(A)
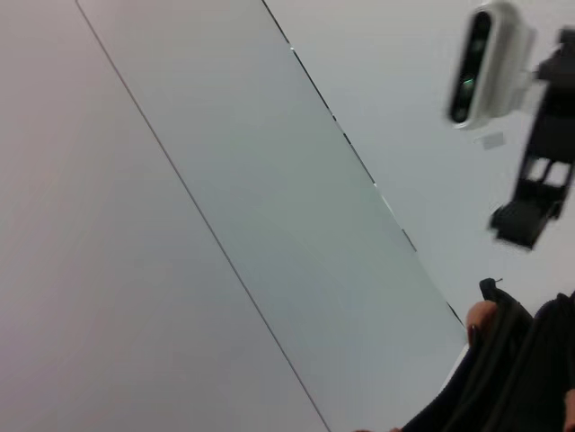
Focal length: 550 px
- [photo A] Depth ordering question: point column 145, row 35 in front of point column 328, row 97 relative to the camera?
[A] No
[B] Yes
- B
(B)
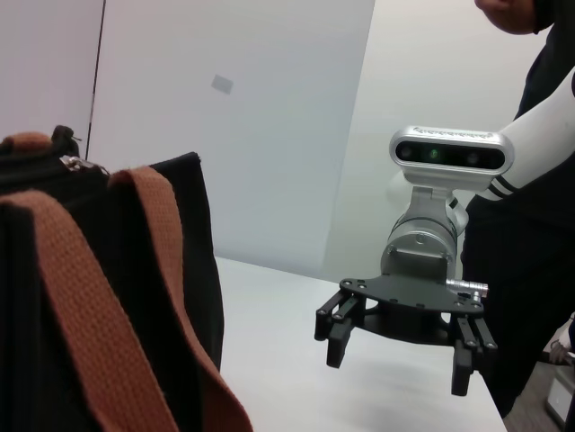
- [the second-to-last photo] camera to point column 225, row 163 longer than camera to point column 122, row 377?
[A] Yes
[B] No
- A
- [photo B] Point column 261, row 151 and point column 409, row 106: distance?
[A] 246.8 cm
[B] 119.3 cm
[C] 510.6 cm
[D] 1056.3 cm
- B
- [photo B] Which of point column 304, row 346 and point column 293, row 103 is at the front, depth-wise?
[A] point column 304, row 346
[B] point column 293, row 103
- A
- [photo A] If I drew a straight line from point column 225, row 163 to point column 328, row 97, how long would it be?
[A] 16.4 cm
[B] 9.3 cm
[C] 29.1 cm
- C
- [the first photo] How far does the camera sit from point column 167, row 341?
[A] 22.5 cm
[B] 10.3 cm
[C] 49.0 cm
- C
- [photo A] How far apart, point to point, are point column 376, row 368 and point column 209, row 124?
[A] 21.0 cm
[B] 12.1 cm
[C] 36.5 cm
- C
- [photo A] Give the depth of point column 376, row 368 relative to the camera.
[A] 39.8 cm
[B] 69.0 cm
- B
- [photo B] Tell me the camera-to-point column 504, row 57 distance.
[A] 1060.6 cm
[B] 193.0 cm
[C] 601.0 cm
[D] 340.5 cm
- B
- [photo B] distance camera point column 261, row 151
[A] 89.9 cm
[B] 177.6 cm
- A
